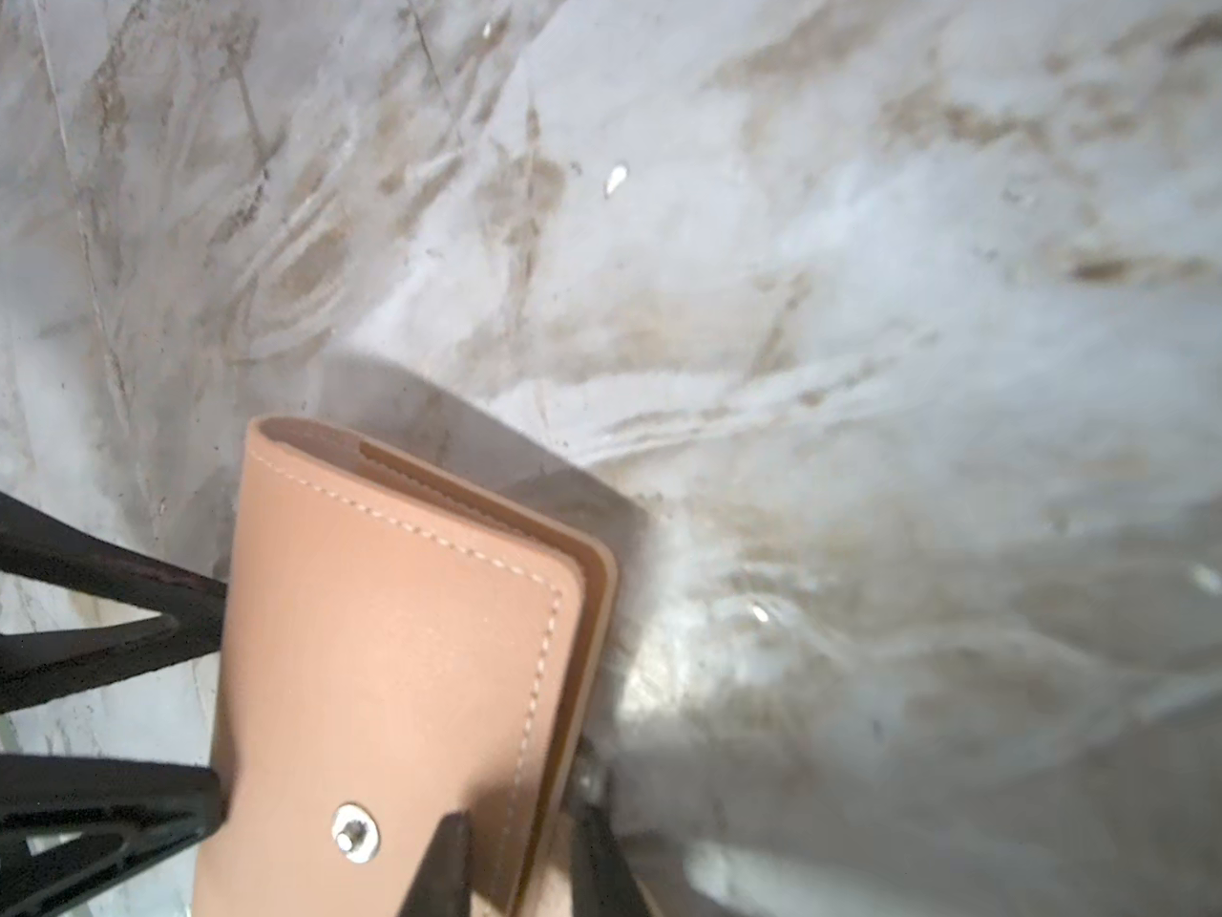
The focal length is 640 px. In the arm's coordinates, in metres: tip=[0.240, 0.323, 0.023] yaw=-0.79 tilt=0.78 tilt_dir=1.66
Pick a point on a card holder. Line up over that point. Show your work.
Card holder: pixel (419, 605)
Spot straight below the gripper: (529, 846)
Gap right in the image ~ -0.013 m
Gap up in the image ~ 0.032 m
Image right, in the arm's axes = (cos(yaw), sin(yaw)) = (cos(-0.79), sin(-0.79)) = (0.704, -0.710)
Image up, in the arm's axes = (-sin(yaw), cos(yaw)) = (0.710, 0.704)
Move = gap right * image right + gap up * image up = -0.013 * (0.704, -0.710) + 0.032 * (0.710, 0.704) = (0.014, 0.032) m
Target = tip + move = (0.240, 0.323) + (0.014, 0.032) = (0.254, 0.355) m
Length of the move = sqrt(0.014**2 + 0.032**2) = 0.035 m
Lined up to begin with (within 0.02 m)? 0.035 >= 0.02, so no
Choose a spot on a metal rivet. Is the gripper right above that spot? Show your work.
Metal rivet: pixel (356, 831)
Spot straight below the gripper: (529, 846)
Gap right in the image ~ -0.028 m
Gap up in the image ~ -0.004 m
Image right, in the arm's axes = (cos(yaw), sin(yaw)) = (cos(-0.79), sin(-0.79)) = (0.704, -0.710)
Image up, in the arm's axes = (-sin(yaw), cos(yaw)) = (0.710, 0.704)
Move = gap right * image right + gap up * image up = -0.028 * (0.704, -0.710) + (-0.004) * (0.710, 0.704) = (-0.023, 0.017) m
Target = tip + move = (0.240, 0.323) + (-0.023, 0.017) = (0.217, 0.340) m
Length of the move = sqrt((-0.023)**2 + 0.017**2) = 0.029 m
Lined up (within 0.02 m)? 0.029 >= 0.02, so no
